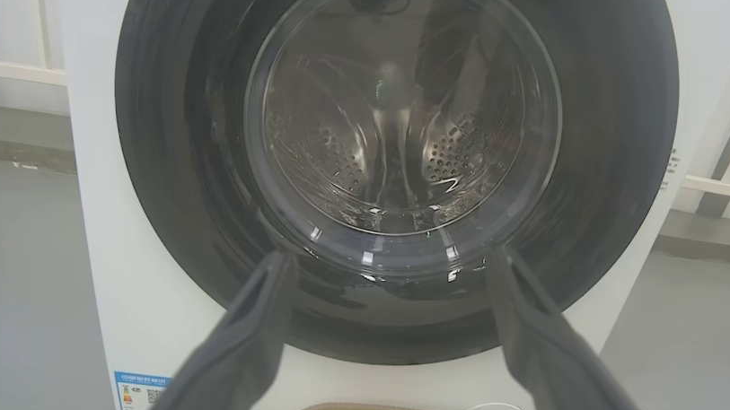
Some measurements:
The door at (395,109) is at a depth of 17.7 inches.
As the crow flies, the door at (395,109) to pixel (213,241) is 8.7 inches.
Of pixel (236,131) and pixel (97,362), the one farther from the camera is pixel (97,362).
The direct distance between pixel (97,362) and pixel (478,112) works out to 27.5 inches.
The picture puts pixel (402,294) at a depth of 18.7 inches.
From the viewpoint of this photo, pixel (27,1) is 48.5 inches away.
The estimated depth of pixel (478,112) from the camera is 17.4 inches.
Seen from the camera, pixel (213,241) lies at a depth of 17.2 inches.
